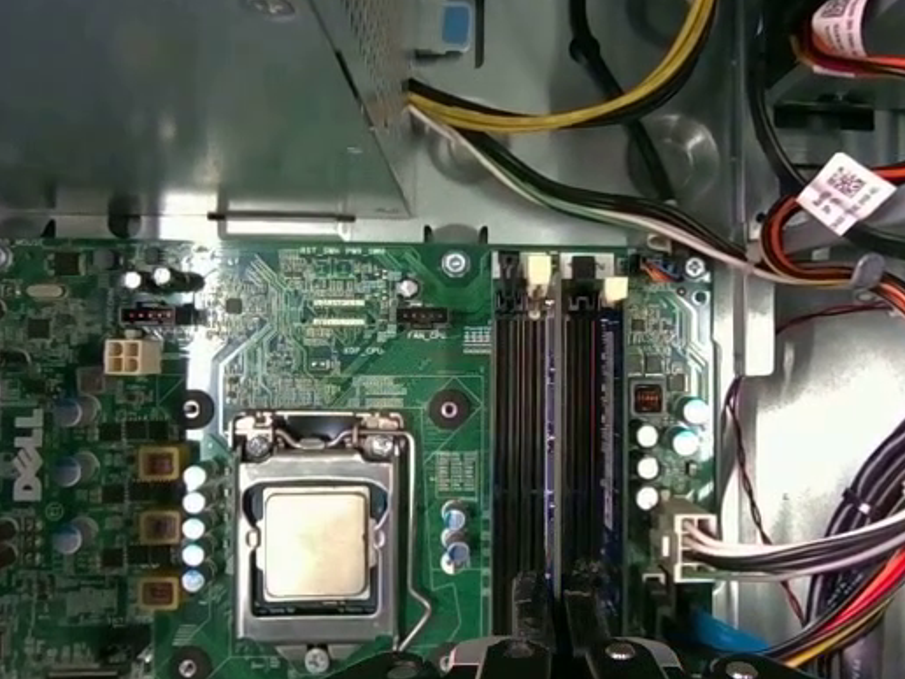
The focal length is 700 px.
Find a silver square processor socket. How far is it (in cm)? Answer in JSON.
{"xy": [314, 527], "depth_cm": 19.9}
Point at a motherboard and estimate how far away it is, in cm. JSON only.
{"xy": [256, 465], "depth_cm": 19.9}
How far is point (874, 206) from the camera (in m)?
0.14
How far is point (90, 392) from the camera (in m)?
0.20
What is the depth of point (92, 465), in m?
0.20
